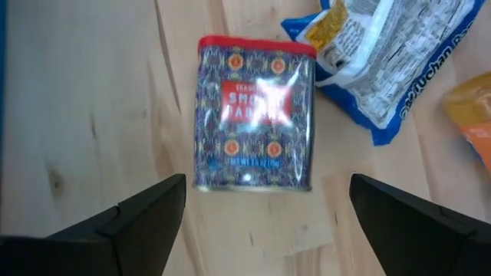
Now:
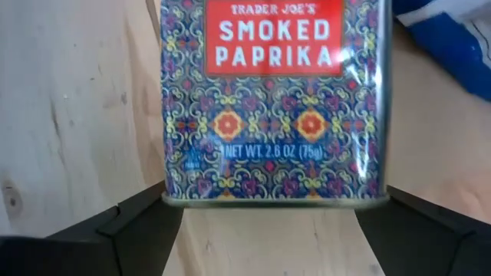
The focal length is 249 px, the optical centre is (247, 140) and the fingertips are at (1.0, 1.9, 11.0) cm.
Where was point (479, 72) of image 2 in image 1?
[357, 113]
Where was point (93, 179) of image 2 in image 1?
[119, 167]
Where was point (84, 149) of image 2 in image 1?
[113, 147]
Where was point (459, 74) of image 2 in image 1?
[350, 113]
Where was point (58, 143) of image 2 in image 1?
[95, 144]
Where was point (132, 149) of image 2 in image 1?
[148, 147]
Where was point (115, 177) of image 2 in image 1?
[135, 167]
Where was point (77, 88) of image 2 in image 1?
[111, 104]
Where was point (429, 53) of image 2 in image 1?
[335, 100]
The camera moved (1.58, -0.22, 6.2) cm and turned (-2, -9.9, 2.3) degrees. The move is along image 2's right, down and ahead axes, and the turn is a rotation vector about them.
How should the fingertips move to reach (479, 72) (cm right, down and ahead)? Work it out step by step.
Same point in image 1: (357, 113)
Lens distortion: small
Corrected for the turn = (357, 113) rotated by (2, 9.9, -2.3) degrees = (412, 95)
Parallax in x = 412 - 479 = -67 px
Pixels from centre = 412 - 247 = 165 px
Depth = (focal length * move right - pixels from centre * move ahead) / parallax = (249 * 1.58 - 165 * 6.2) / (-67) = (393.42 - 1023) / (-67) = -629.58 / (-67) = 9.4 cm
Right of the camera = (x - centre x) * depth / focal length = (479 - 247) * 9.4 / 249 = 8.8 cm
Down from the camera = (y - centre y) * depth / focal length = (72 - 140) * 9.4 / 249 = -2.6 cm
Offset = (right, down, depth) - fingertips = (8.8, -2.6, 9.4) - (1.0, 1.9, 11.0) = (7.8, -4.5, -1.6) cm
Is that point where the fingertips would close? no
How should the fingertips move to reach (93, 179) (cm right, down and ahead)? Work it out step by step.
Same point in image 1: (119, 167)
Lens distortion: small
Corrected for the turn = (119, 167) rotated by (2, 9.9, -2.3) degrees = (171, 161)
Parallax in x = 171 - 93 = 78 px
Pixels from centre = 171 - 247 = -76 px
Depth = (focal length * move right - pixels from centre * move ahead) / parallax = (249 * 1.58 - (-76) * 6.2) / 78 = (393.42 - (-471.2)) / 78 = 864.62 / 78 = 11.1 cm
Right of the camera = (x - centre x) * depth / focal length = (93 - 247) * 11.1 / 249 = -6.9 cm
Down from the camera = (y - centre y) * depth / focal length = (179 - 140) * 11.1 / 249 = 1.7 cm
Offset = (right, down, depth) - fingertips = (-6.9, 1.7, 11.1) - (1.0, 1.9, 11.0) = (-7.9, -0.2, 0.1) cm
Is that point where the fingertips would close? no
